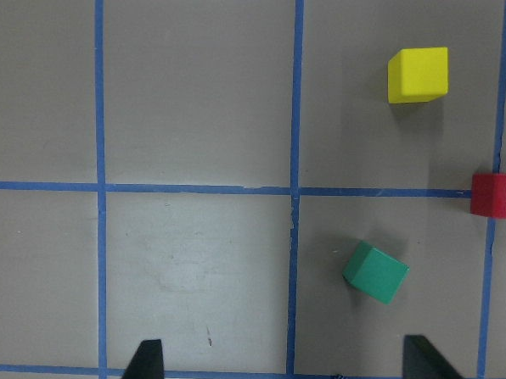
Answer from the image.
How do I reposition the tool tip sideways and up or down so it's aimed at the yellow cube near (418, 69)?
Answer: The lateral and vertical move bringing the gripper in line with the yellow cube near (418, 69) is 16.5 cm to the right and 17.1 cm up.
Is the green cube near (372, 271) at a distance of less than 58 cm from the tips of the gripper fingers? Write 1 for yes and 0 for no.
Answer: 1
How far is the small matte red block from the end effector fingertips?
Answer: The small matte red block sits 38.0 cm from the gripper's fingertips.
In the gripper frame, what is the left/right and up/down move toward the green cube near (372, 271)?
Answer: The in-plane displacement from the gripper axis to the green cube near (372, 271) amounts to 12.1 cm to the right and 4.7 cm down.
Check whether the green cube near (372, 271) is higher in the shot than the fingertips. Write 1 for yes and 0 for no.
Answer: 1.
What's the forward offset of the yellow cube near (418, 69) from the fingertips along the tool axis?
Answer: In the pointing direction, the distance still to close between the jaws and the yellow cube near (418, 69) is 28.1 cm.
